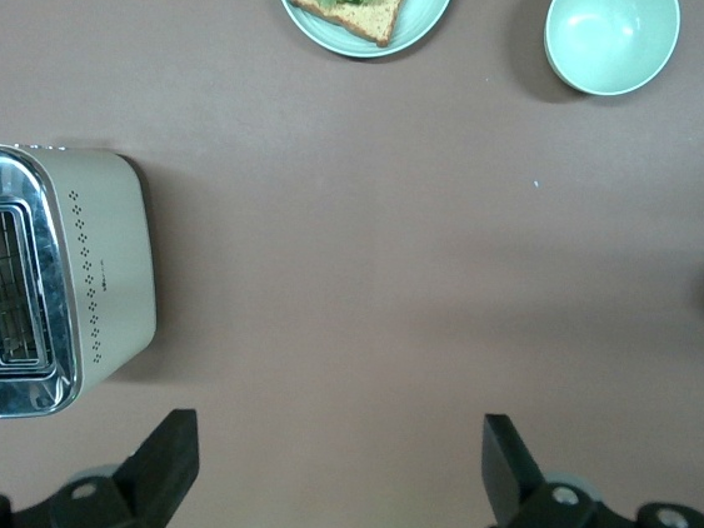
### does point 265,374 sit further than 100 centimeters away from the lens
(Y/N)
N

